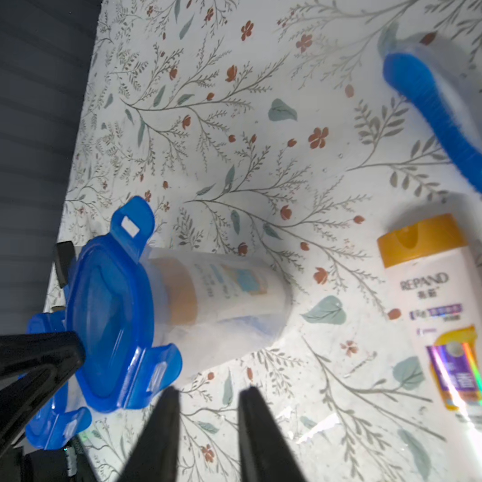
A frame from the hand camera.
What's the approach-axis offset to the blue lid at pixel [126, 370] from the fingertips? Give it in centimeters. Around 3.8 centimeters to go.
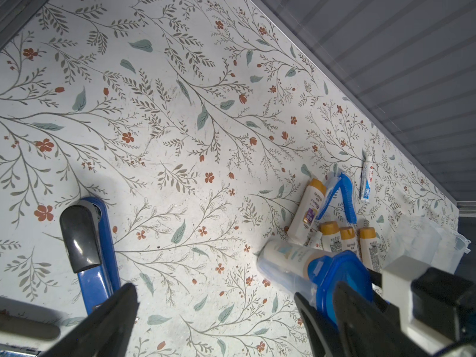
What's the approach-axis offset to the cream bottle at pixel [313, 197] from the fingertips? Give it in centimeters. Around 25.7 centimeters to go.
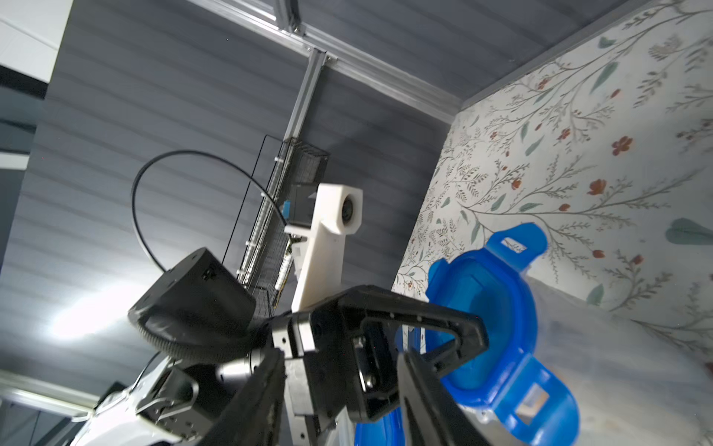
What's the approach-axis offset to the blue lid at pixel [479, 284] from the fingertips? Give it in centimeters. Around 6.3 centimeters to go.
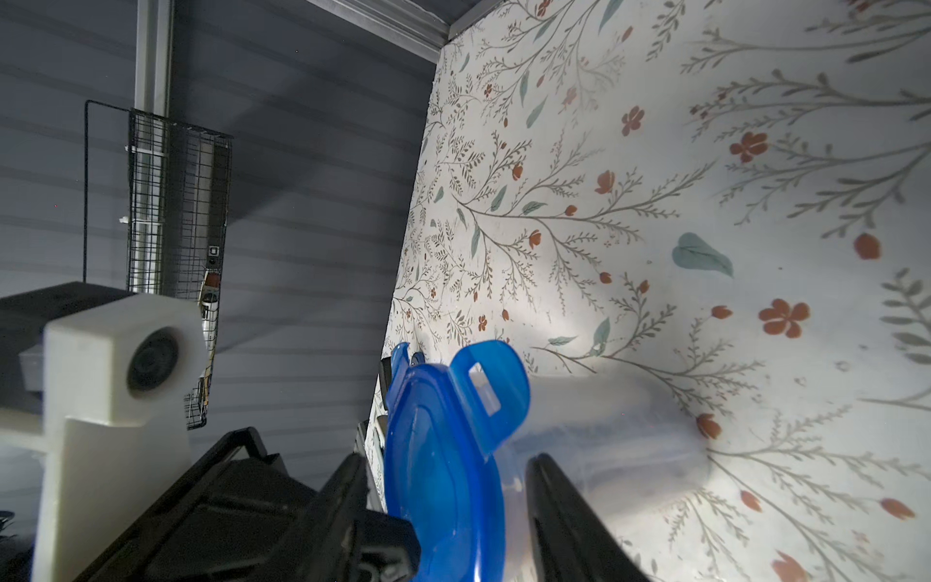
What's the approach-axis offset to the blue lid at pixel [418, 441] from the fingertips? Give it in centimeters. Around 2.8 centimeters to go.
